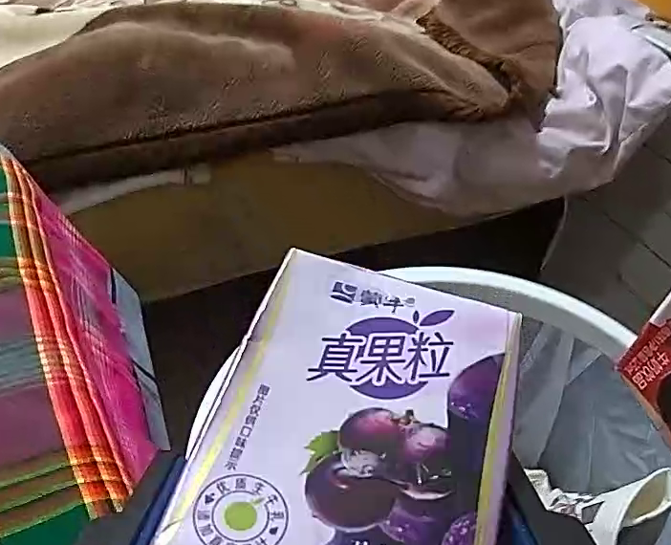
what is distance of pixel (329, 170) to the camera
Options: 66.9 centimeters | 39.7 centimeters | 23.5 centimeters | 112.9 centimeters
66.9 centimeters
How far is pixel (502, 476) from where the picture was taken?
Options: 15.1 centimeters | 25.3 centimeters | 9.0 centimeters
9.0 centimeters
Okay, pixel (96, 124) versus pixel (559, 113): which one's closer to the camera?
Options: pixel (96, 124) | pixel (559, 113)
pixel (96, 124)
